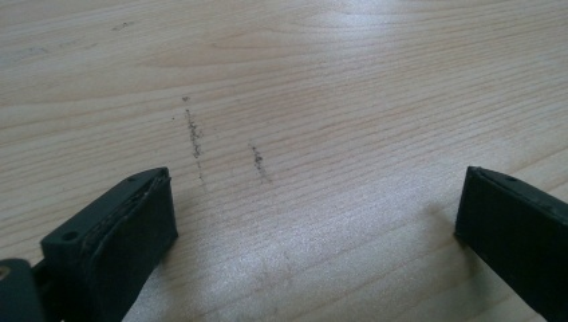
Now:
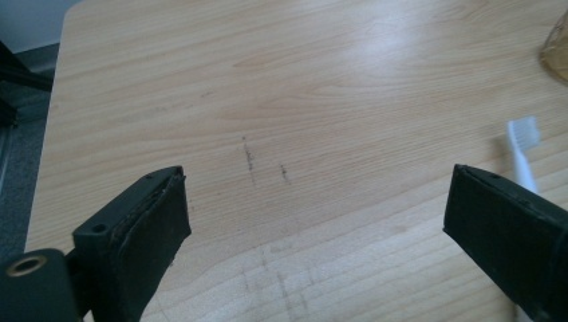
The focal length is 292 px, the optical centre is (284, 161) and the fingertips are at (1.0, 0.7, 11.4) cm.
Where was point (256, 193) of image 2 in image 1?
[207, 201]
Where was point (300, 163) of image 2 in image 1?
[287, 141]
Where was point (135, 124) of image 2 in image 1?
out of view
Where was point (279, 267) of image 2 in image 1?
out of view
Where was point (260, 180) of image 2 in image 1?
[214, 176]
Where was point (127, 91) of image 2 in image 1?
out of view
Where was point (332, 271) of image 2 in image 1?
out of view
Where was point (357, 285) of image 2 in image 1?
out of view
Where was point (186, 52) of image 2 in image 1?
out of view
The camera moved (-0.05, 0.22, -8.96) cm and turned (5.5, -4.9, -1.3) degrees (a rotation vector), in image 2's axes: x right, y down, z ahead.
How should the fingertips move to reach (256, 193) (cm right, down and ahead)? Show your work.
Same point in image 1: (207, 201)
Lens distortion: small
Without the rotation = (207, 201) rotated by (-5.5, 4.9, 1.3) degrees = (231, 228)
Disparity in y = 228 - 193 = 35 px
Pixels from centre = 228 - 161 = 67 px
Depth = (focal length × move down - pixels from centre × move ahead) / disparity = (292 × 0.22 - 67 × (-8.96)) / 35 = (64.24 - (-600.32)) / 35 = 664.56 / 35 = 19.0 cm
Right of the camera = (x - centre x) × depth / focal length = (256 - 284) × 19.0 / 292 = -1.8 cm
Down from the camera = (y - centre y) × depth / focal length = (193 - 161) × 19.0 / 292 = 2.1 cm
From the fingertips = (right, down, depth) - fingertips = (-1.8, 2.1, 19.0) - (1.0, 0.7, 11.4) = (-2.8, 1.4, 7.6) cm
Between the fingers? no
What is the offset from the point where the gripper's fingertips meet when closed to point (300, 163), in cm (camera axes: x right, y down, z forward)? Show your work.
Same point in image 1: (287, 141)
Lens distortion: small
Without the rotation = (287, 141) rotated by (-5.5, 4.9, 1.3) degrees = (312, 169)
Disparity in x = 312 - 300 = 12 px
Pixels from centre = 312 - 284 = 28 px
Depth = (focal length × move right - pixels from centre × move ahead) / disparity = (292 × (-0.05) - 28 × (-8.96)) / 12 = (-14.6 - (-250.88)) / 12 = 236.28 / 12 = 19.7 cm
Right of the camera = (x - centre x) × depth / focal length = (300 - 284) × 19.7 / 292 = 1.1 cm
Down from the camera = (y - centre y) × depth / focal length = (163 - 161) × 19.7 / 292 = 0.1 cm
From the fingertips = (right, down, depth) - fingertips = (1.1, 0.1, 19.7) - (1.0, 0.7, 11.4) = (0.1, -0.6, 8.3) cm
Between the fingers? no
